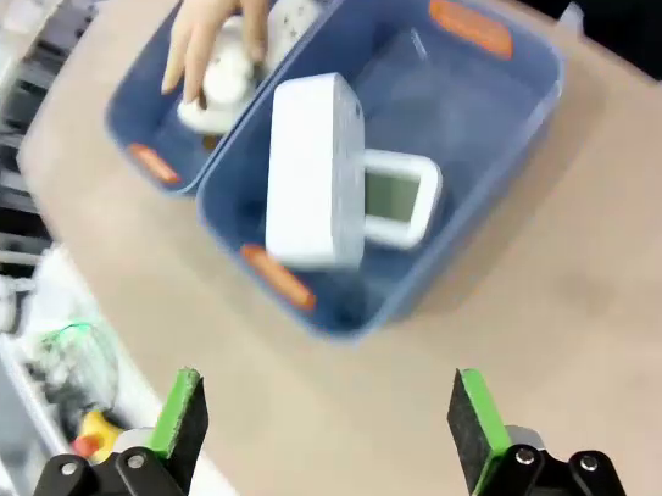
Which is at less depth: point (x=142, y=293) or point (x=343, y=127)? Reply in plain English.
=> Point (x=343, y=127).
Locate any basket with one point.
=> (x=508, y=99)
Point (x=506, y=445) is how far from point (x=220, y=268)? Use cm. Reply in plain English.
=> I get 41.4 cm.
